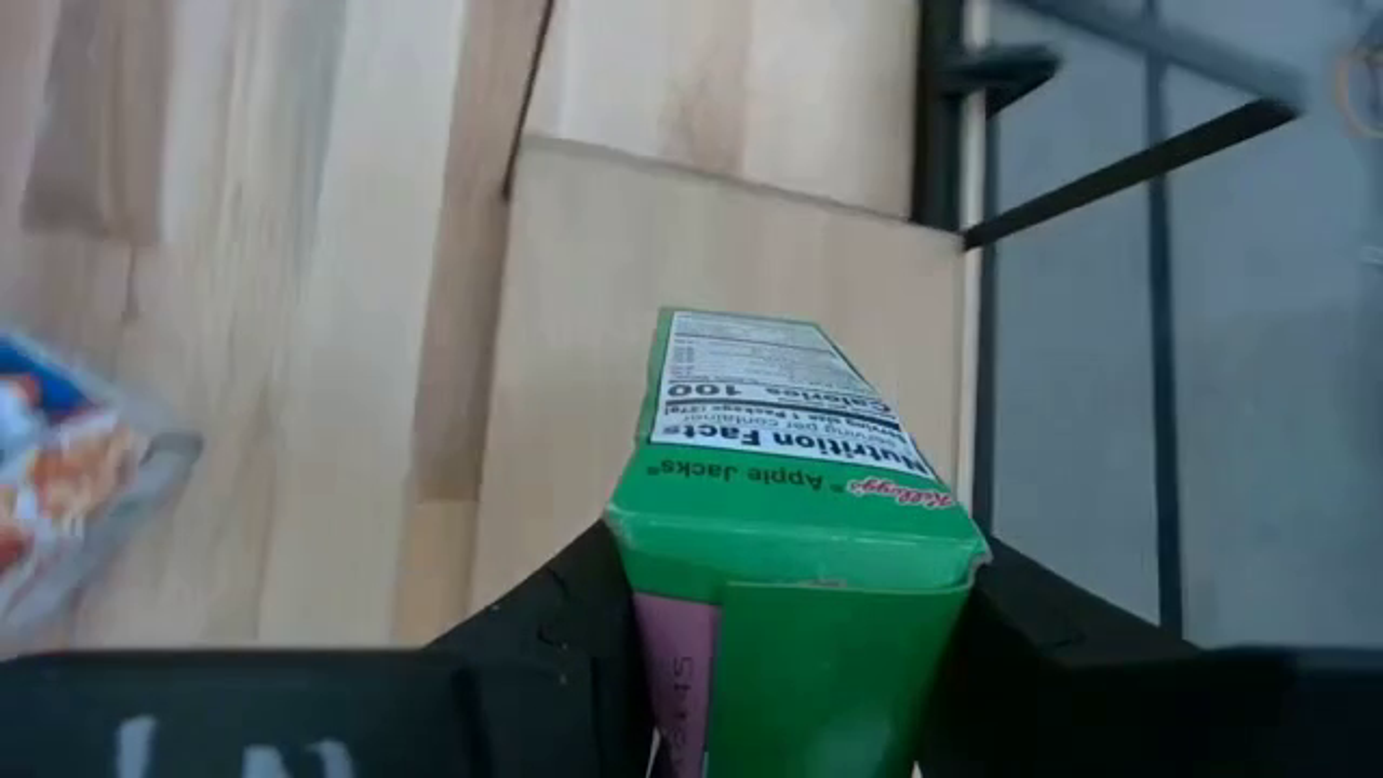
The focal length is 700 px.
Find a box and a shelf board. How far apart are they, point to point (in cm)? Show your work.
Box: pixel (789, 498), depth ~ 7.4 cm
Shelf board: pixel (714, 258), depth ~ 27.5 cm
Gap across the image ~ 6.4 cm
Depth gap = 27.5 - 7.4 = 20.1 cm
Total distance = sqrt(gap across the image**2 + depth gap**2) = sqrt(6.4**2 + 20.1**2) = 21.1 cm
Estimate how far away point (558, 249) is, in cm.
25.6
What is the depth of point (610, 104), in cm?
31.3
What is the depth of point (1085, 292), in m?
1.459
